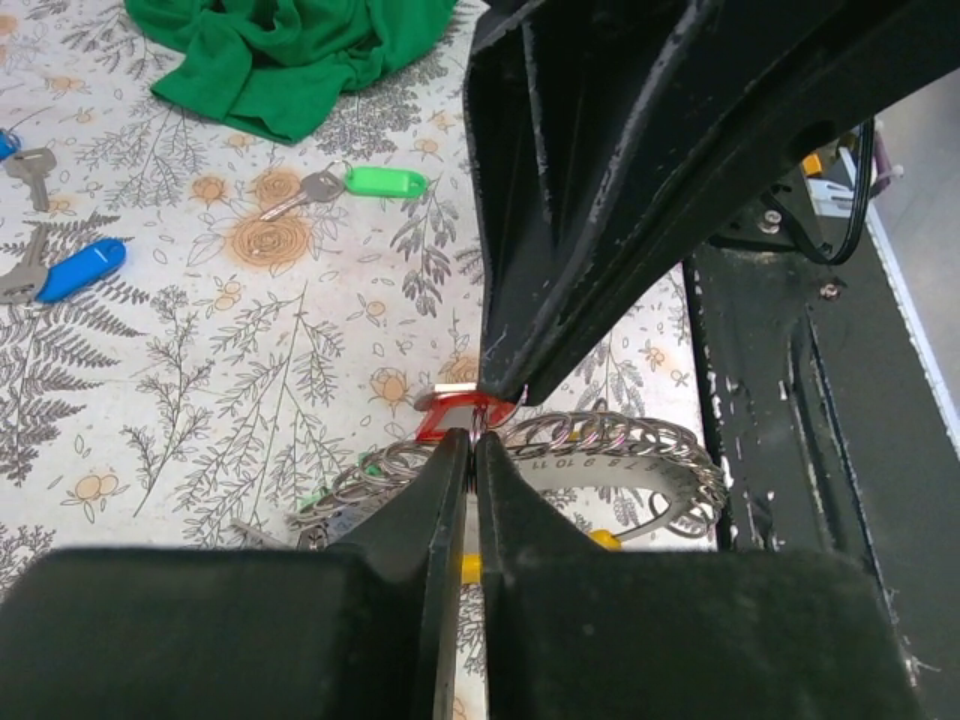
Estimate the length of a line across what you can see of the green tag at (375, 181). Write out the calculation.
Actual size ≈ 4.8 cm
Opposite edges: (345, 179), (426, 186)
Apparent size = √((426 - 345)² + (186 - 179)²) = 81 px
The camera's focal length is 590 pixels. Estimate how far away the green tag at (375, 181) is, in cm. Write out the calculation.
Distance = focal length × actual size / apparent size = 590 × 4.8 / 81 = 35.0 cm
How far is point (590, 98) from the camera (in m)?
0.117
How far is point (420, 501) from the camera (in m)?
0.097
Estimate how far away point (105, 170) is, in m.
0.338
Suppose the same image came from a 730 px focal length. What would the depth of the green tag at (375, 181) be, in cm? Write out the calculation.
Distance = focal length × actual size / apparent size = 730 × 4.8 / 81 = 43.3 cm
